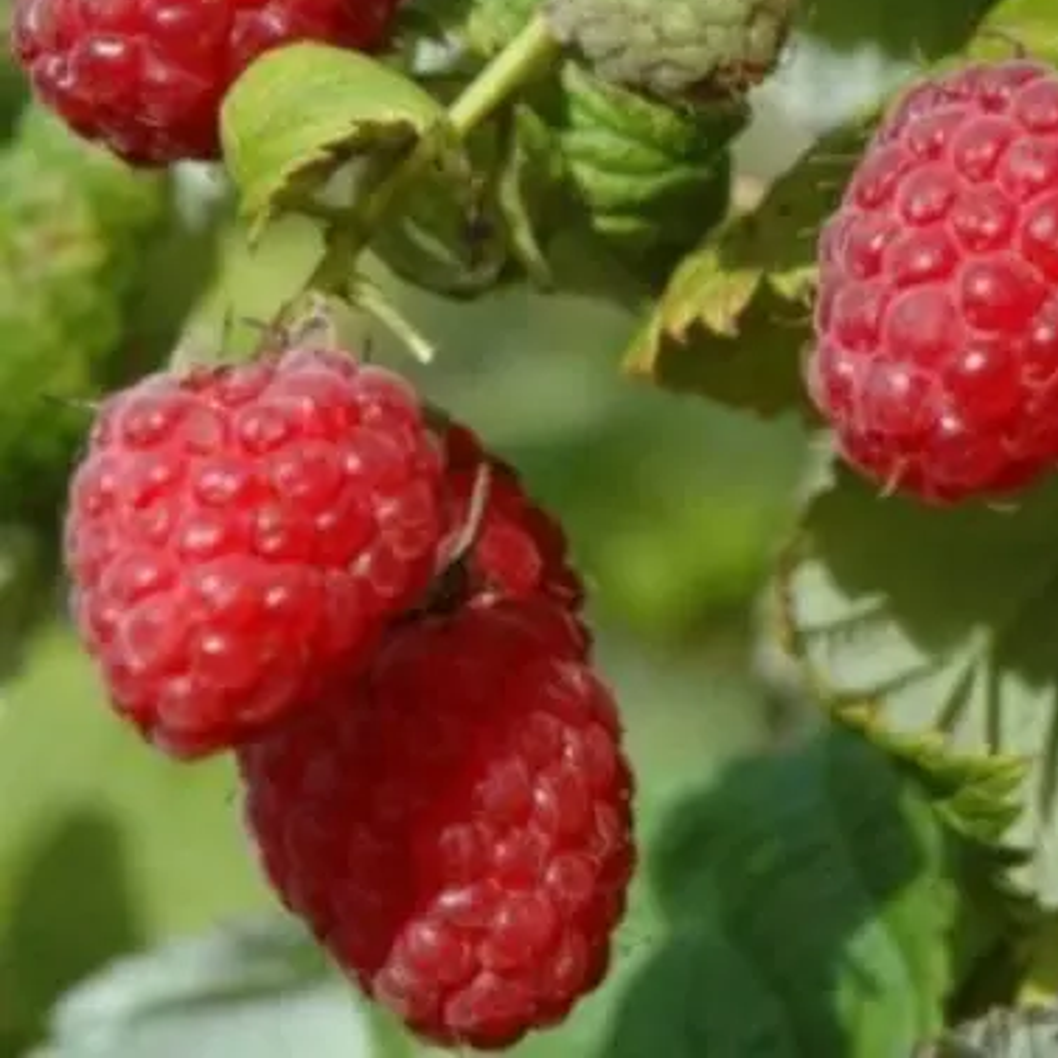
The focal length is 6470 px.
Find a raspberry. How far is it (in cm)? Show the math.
Pixel: (458, 820)
Endpoints: (453, 1039), (458, 607)
Size in the image = √((458 − 453)² + (1039 − 607)²) = 432 px
Physical size ≈ 2.2 cm
Depth = focal length × physical size / size in the image = 6470 × 2.2 / 432 = 32.9 cm
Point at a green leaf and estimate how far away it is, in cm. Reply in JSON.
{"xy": [1003, 655], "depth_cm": 35.7}
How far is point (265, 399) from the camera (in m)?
0.311
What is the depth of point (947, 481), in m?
0.307
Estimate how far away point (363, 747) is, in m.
0.324
